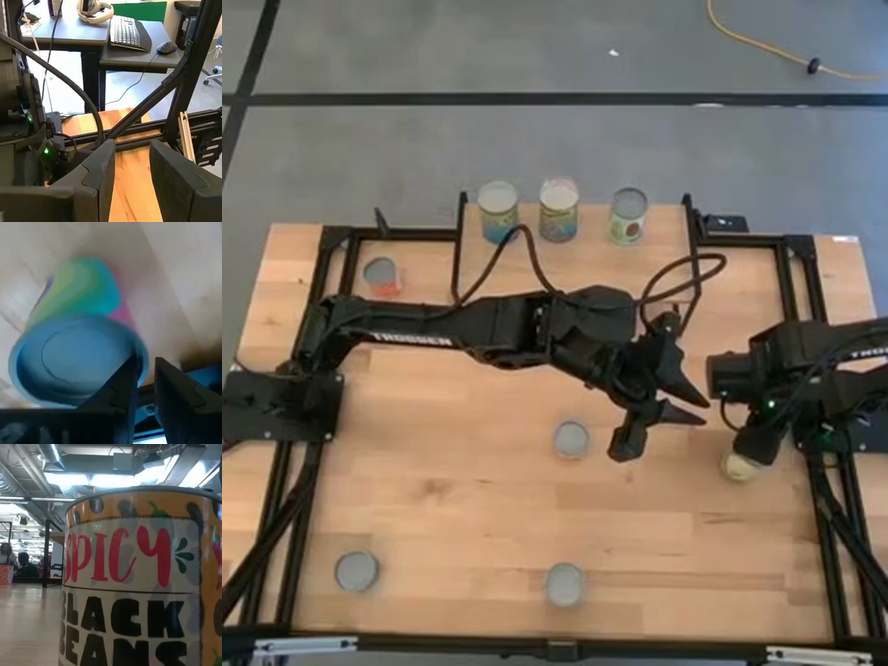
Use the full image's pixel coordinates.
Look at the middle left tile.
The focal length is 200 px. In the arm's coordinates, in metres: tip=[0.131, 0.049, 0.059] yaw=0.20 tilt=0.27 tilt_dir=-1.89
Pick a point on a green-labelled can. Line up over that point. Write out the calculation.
Green-labelled can: at (77, 339)
Spot straight below the gripper: (152, 305)
Error right in the picture ≈ -0.039 m
Error up in the picture ≈ 0.012 m (as if seen from straight overhead; perspective puts the point's pixel below the landing spot)
Picture right, in the arm's axes = (cos(yaw), sin(yaw)) = (cos(0.20), sin(0.20)) = (0.980, 0.199)
Picture up, in the arm's axes = (-sin(yaw), cos(yaw)) = (-0.199, 0.980)
Move = error right × picture right + error up × picture up = -0.039 × (0.980, 0.199) + 0.012 × (-0.199, 0.980) = (-0.041, 0.004) m
Goal = tip + move = (0.131, 0.049) + (-0.041, 0.004) = (0.090, 0.053) m
Distance to move = √((-0.041)² + 0.004²) = 0.041 m
Already lined up (within 0.02 m)? 0.041 ≥ 0.02, so no
